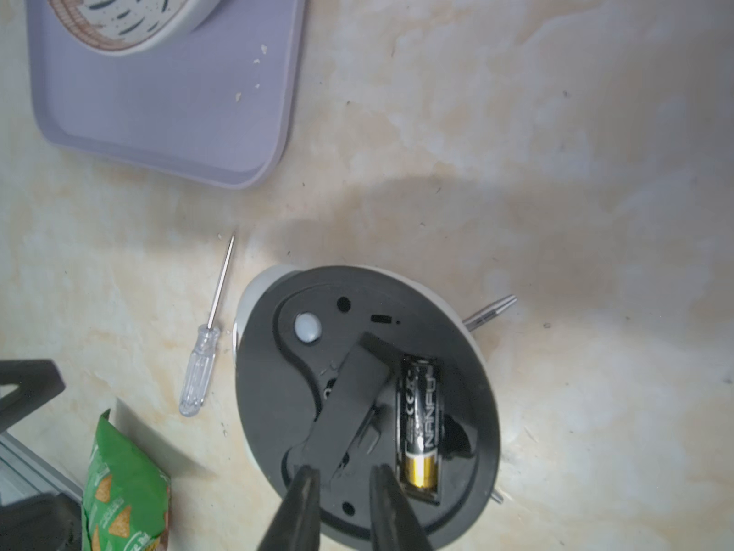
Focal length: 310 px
- the battery at (420, 420) depth (from camera): 11.2 centimeters.
- the alarm at (269, 406) depth (from camera): 13.4 centimeters.
- the point at (588, 60) depth (from camera): 12.9 centimeters.
- the point at (119, 183) depth (from camera): 24.1 centimeters.
